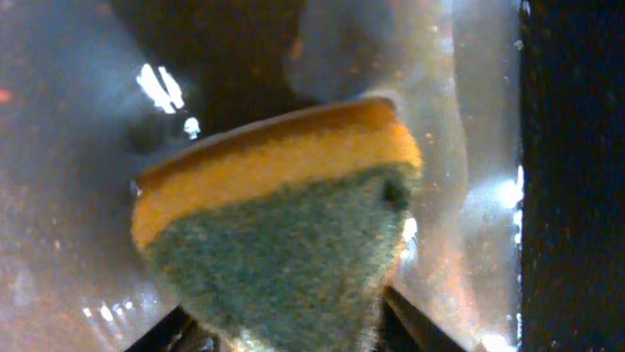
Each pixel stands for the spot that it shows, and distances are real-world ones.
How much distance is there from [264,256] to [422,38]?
0.057 metres

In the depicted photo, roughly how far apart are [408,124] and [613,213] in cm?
4.5

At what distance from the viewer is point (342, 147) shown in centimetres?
6.2

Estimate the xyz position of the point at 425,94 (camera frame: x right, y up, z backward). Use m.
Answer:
(0.026, 0.019, -0.085)

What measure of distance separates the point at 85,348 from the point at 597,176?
133 millimetres

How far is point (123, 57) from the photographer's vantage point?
68 mm

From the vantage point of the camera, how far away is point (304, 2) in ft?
0.233

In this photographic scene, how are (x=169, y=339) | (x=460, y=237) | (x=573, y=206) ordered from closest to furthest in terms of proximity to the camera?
(x=169, y=339) < (x=573, y=206) < (x=460, y=237)

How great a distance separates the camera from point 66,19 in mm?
64

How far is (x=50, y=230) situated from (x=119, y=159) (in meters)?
0.026

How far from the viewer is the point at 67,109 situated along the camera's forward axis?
0.071m

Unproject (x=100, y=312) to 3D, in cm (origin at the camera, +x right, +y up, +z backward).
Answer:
(-5.7, -3.7, -9.4)

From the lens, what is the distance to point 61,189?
0.078 m

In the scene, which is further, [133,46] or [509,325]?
[509,325]

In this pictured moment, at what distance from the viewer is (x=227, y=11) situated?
2.72 inches

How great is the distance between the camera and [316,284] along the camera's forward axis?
6.9cm

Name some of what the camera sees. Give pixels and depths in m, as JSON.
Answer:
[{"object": "yellow-green sponge", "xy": [276, 212], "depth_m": 0.061}]
